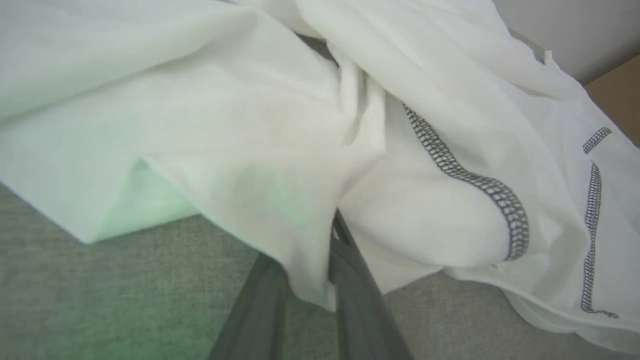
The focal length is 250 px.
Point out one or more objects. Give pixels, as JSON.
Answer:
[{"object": "garment", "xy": [249, 125]}]

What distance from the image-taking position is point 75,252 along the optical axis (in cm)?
7.1

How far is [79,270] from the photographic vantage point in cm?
7.0

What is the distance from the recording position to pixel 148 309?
0.241ft

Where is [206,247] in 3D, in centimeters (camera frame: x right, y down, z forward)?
(-3.8, 2.5, 8.4)

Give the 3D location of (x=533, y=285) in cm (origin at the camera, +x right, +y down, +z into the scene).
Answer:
(11.6, 5.9, 12.6)

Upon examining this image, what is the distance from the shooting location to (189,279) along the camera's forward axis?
0.080 m

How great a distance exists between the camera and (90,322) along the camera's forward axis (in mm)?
68

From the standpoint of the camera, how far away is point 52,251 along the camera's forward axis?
2.70 inches

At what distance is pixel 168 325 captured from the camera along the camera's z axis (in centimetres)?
7.4

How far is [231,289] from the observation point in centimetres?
8.3

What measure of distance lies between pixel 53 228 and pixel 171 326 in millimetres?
46
